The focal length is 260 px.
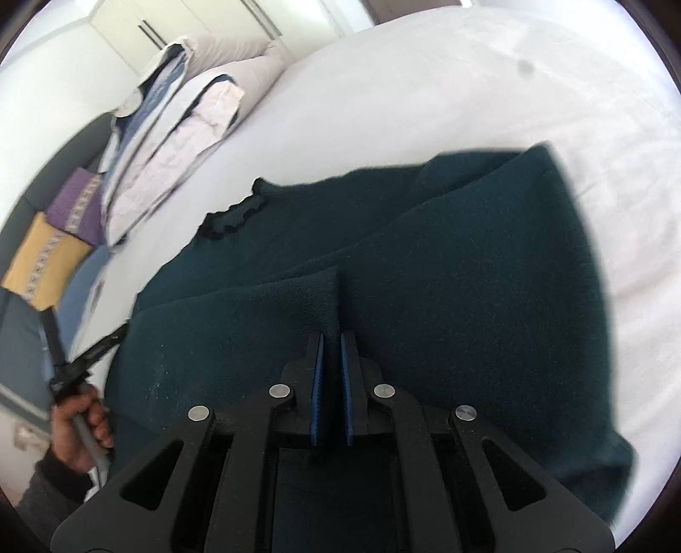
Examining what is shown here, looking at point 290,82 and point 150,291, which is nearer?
point 150,291

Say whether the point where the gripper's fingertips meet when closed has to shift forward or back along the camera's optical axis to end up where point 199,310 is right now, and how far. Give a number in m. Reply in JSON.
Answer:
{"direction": "forward", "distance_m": 0.041}

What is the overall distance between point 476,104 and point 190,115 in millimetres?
539

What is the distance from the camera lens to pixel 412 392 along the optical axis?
0.314ft

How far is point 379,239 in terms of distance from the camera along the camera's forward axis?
0.453 feet

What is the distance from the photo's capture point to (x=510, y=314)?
0.089m

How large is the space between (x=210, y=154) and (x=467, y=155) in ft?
1.651

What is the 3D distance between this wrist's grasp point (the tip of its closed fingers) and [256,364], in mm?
46

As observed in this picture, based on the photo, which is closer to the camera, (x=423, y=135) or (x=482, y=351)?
(x=482, y=351)

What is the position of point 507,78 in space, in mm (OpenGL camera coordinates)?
(159, 186, -157)

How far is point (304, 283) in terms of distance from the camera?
13.9cm

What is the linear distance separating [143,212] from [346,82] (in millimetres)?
554

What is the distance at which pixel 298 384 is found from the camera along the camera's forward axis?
84 millimetres

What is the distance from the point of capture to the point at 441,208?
0.127m

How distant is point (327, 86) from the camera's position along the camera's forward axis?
1.102ft

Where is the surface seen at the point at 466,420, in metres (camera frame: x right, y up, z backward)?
(0.038, -0.043, -0.063)

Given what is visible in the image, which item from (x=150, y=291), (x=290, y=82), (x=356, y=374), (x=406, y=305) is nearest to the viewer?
(x=356, y=374)

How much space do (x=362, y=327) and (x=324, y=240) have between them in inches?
2.62

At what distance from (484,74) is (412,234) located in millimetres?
213

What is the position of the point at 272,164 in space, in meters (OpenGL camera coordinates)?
(-0.070, 0.117, -0.258)

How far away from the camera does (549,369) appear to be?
73 mm

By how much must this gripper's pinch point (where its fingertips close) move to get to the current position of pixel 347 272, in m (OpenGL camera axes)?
(0.004, 0.038, -0.007)

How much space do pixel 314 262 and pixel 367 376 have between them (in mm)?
81

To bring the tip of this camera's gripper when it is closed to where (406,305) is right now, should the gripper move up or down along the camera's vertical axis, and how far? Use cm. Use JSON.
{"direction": "up", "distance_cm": 2.3}

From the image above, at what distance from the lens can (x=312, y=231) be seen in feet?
0.572

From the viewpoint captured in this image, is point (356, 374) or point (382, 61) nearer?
point (356, 374)

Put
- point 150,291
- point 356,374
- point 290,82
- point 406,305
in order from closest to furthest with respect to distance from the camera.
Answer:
point 356,374 → point 406,305 → point 150,291 → point 290,82
